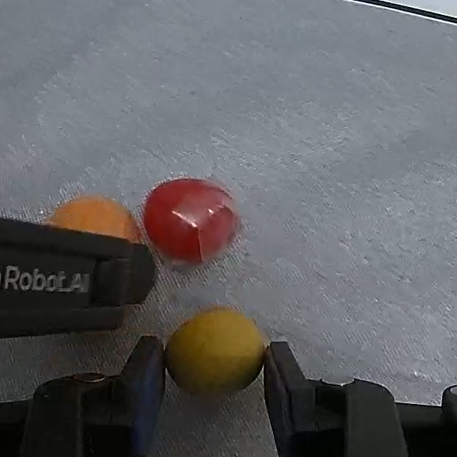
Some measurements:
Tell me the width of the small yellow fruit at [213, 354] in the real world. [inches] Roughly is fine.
1 inch
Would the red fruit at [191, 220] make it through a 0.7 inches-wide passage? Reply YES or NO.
NO
